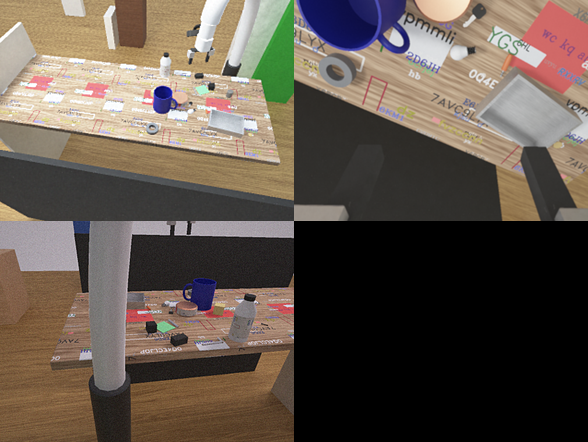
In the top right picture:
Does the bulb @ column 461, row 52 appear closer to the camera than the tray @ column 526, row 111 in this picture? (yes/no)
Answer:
yes
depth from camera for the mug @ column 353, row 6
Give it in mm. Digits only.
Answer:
336
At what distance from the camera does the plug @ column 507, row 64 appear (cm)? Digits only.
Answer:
35.2
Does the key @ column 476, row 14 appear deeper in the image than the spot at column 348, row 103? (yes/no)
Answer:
no
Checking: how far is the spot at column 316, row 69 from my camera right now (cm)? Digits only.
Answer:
41.2
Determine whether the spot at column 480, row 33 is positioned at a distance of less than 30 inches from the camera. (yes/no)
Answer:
yes
